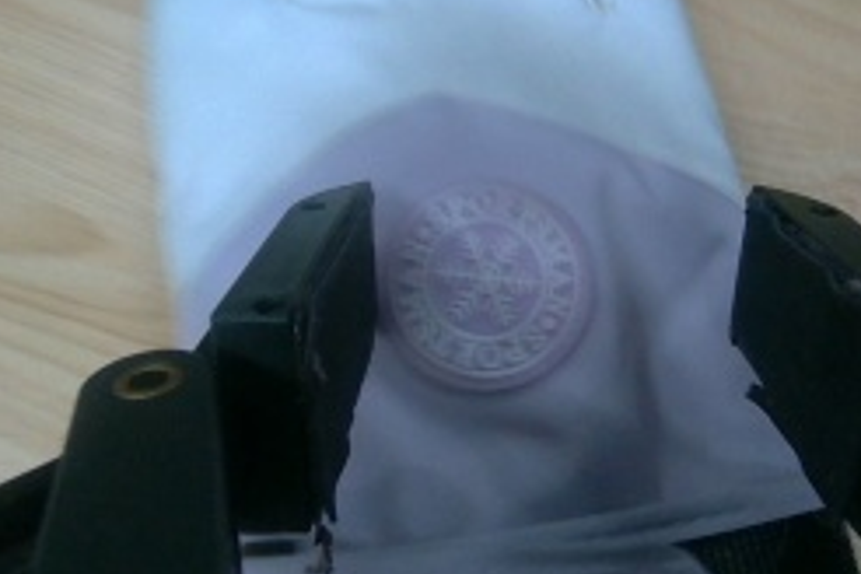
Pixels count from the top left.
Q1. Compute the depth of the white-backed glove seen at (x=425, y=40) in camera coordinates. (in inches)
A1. The camera is 5.1 inches from the white-backed glove seen at (x=425, y=40).

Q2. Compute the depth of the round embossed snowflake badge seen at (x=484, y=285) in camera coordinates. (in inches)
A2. The camera is 3.7 inches from the round embossed snowflake badge seen at (x=484, y=285).

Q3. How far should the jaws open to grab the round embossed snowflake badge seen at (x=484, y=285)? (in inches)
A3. That'd be about 1.0 inches.

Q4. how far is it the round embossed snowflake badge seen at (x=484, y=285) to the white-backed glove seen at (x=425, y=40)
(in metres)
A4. Close to 0.054 metres.

